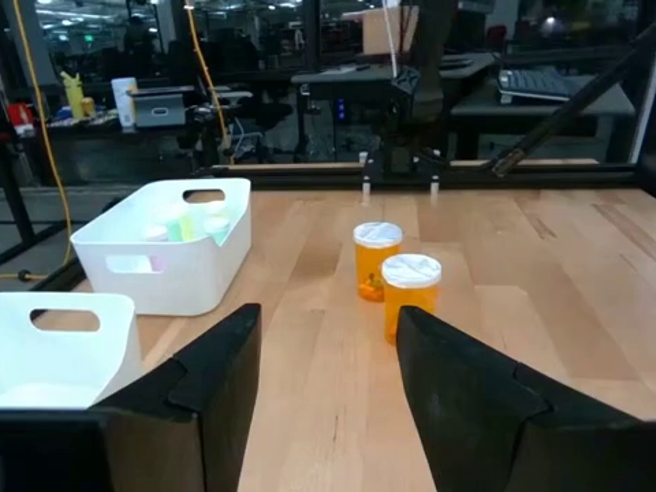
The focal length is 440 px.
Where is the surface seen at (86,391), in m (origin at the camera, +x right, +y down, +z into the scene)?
(-0.188, 0.114, 0.328)

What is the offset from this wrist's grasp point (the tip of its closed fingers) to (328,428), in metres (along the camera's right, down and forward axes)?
(-0.001, 0.103, 0.189)

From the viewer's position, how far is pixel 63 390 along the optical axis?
1.078 feet

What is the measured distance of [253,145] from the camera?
8.829ft

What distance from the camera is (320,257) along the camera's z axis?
53.6 cm

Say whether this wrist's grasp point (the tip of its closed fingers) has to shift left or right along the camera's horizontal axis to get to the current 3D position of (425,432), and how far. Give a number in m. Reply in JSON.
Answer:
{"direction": "right", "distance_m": 0.018}

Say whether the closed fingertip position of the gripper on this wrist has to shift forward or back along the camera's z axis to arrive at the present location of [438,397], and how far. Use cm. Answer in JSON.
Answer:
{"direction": "back", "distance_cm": 2.6}

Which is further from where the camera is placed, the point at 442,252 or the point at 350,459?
the point at 442,252

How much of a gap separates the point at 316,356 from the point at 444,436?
11.56 inches

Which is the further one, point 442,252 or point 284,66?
point 284,66

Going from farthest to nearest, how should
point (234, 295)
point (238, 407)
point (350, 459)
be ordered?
point (234, 295) > point (350, 459) > point (238, 407)

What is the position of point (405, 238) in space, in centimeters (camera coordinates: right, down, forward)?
(9.7, -0.9, 57.8)

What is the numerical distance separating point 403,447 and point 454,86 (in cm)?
94.5

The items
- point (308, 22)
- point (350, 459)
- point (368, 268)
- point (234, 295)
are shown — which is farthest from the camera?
point (308, 22)

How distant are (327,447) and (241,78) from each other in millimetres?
2839

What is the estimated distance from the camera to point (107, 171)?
3.18 meters

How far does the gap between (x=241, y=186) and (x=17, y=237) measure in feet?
9.46

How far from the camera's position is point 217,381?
66mm

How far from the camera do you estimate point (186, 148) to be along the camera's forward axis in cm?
208.9

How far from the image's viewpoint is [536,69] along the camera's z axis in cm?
123.8

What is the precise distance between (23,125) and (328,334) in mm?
2362

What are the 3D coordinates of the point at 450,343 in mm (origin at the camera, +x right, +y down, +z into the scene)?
(22, 18, 83)

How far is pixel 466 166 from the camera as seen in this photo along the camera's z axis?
2.525ft

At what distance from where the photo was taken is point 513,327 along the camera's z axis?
39.9 centimetres

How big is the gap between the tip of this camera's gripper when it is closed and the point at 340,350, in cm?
27.2

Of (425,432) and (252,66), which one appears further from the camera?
(252,66)

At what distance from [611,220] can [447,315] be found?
1.089 ft
